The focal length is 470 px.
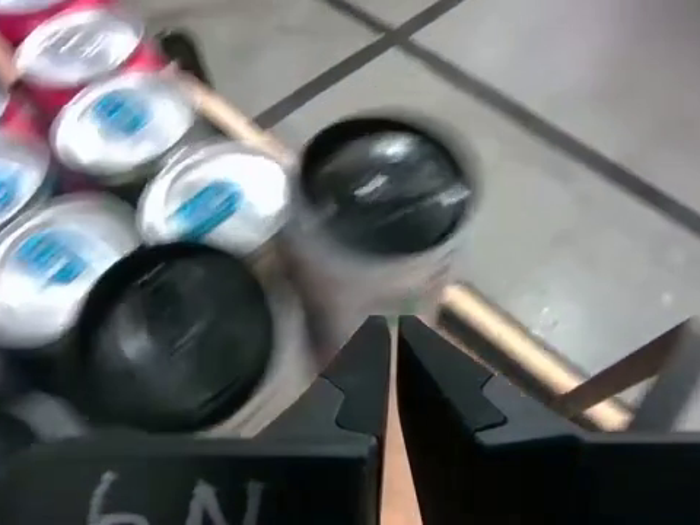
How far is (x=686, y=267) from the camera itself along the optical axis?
128.6 centimetres

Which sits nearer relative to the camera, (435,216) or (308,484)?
(308,484)

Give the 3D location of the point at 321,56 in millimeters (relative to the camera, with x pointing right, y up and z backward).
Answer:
(-103, 751, -1720)

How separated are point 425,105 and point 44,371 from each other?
159.8 centimetres

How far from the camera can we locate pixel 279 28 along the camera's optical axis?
179.8 centimetres

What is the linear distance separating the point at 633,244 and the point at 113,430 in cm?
149.1

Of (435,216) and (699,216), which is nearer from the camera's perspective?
(435,216)

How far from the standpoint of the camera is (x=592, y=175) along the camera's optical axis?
4.740 feet

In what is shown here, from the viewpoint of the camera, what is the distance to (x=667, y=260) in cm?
129.7

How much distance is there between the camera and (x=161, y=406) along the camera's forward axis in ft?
0.35

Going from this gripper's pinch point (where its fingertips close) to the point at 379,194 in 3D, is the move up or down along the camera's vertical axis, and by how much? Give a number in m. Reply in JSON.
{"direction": "up", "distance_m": 0.038}

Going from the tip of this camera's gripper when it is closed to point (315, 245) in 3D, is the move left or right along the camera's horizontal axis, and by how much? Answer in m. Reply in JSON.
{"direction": "left", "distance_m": 0.021}

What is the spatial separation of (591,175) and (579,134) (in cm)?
16.8

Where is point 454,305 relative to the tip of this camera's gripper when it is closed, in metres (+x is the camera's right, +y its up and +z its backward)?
(0.059, -0.010, -0.209)

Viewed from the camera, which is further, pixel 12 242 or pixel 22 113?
pixel 22 113

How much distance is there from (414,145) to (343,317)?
57mm

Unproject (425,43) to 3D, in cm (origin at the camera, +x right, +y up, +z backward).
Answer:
(28.0, 81.8, -175.6)

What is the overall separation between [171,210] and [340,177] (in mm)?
61

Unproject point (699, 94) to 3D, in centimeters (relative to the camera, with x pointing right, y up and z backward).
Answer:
(120.7, 58.2, -161.0)

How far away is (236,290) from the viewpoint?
0.12 metres

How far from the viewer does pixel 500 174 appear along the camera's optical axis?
144.7 centimetres

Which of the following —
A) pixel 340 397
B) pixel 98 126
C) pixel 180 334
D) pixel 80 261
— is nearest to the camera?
pixel 340 397

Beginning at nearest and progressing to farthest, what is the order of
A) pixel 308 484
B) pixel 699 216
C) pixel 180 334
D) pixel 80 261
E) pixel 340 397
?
pixel 308 484
pixel 340 397
pixel 180 334
pixel 80 261
pixel 699 216

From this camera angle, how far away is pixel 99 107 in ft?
0.60

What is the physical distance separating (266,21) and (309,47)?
0.782ft

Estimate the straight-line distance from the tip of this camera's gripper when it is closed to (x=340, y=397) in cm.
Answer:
4.4

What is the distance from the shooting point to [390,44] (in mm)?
1753
